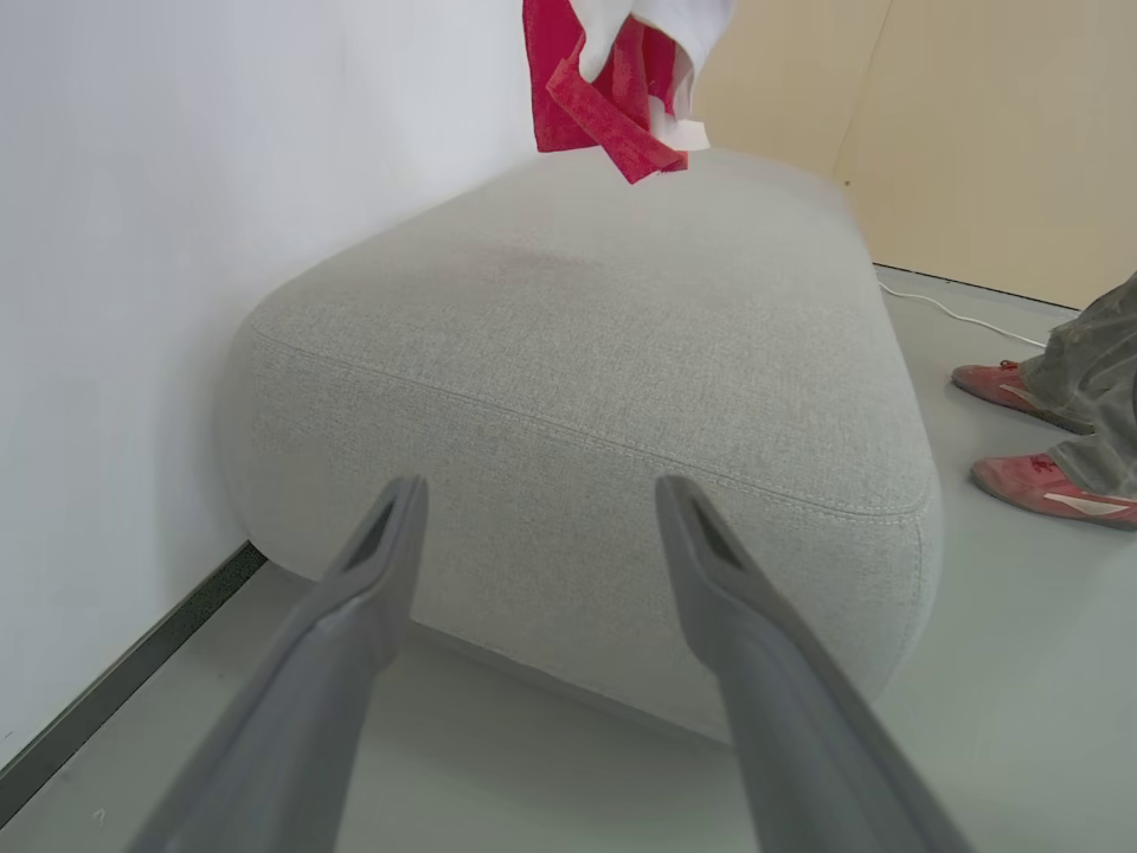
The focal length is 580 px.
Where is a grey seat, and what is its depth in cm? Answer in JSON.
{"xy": [627, 345], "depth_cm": 41.2}
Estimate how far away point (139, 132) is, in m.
0.387
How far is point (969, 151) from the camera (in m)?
1.434
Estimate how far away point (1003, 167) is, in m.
1.432
